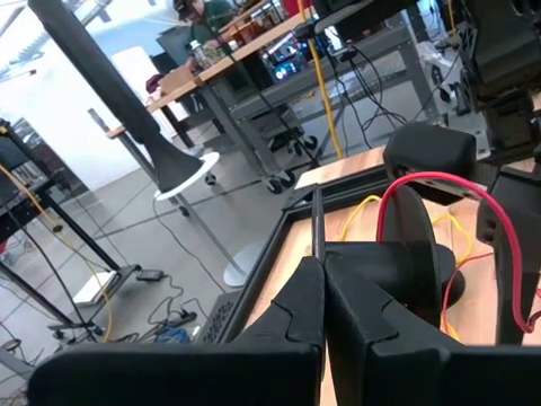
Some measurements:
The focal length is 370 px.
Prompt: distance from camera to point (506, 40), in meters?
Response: 0.381

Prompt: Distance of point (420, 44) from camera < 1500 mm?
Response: no

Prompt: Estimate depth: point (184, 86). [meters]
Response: 2.443

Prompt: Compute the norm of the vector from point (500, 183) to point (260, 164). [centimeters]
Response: 249.3

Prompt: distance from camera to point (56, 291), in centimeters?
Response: 310.8

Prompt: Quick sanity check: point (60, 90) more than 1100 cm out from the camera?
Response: no

